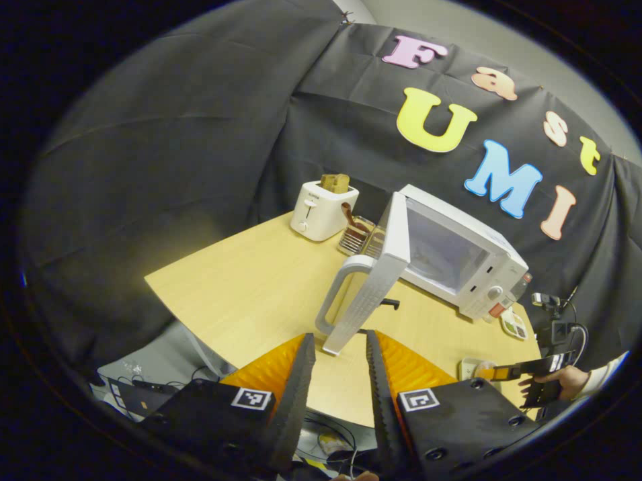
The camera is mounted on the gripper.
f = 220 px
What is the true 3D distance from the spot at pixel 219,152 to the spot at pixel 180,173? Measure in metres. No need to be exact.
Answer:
About 0.19 m apart.
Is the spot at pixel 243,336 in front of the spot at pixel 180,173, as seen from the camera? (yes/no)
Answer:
Yes.
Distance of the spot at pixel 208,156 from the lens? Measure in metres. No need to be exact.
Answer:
The camera is 0.68 m from the spot at pixel 208,156.
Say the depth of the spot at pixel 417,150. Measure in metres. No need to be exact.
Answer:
Its depth is about 0.81 m.
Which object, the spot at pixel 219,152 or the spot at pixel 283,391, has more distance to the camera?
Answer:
It would be the spot at pixel 219,152.
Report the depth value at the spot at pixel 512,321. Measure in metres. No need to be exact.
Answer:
The spot at pixel 512,321 sits about 0.51 m away.
